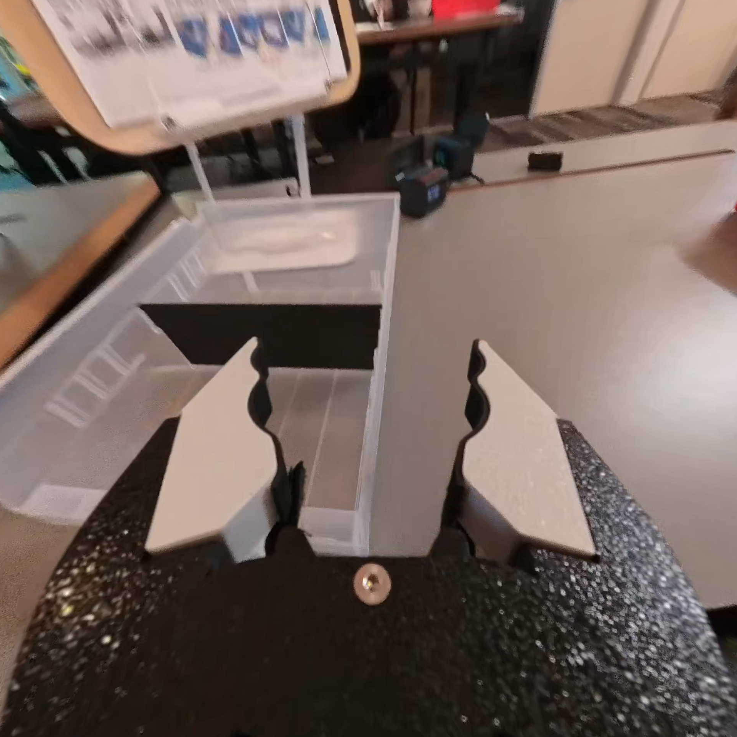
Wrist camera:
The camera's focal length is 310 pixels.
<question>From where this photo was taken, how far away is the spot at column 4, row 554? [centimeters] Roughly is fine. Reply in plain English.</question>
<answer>That's 21 cm.</answer>
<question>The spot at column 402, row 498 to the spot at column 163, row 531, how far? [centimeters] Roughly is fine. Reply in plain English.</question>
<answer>roughly 17 cm</answer>
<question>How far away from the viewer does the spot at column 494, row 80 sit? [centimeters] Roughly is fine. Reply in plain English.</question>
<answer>Maybe 319 cm.</answer>
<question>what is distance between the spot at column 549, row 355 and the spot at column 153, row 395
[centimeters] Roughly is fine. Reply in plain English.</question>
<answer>roughly 37 cm</answer>
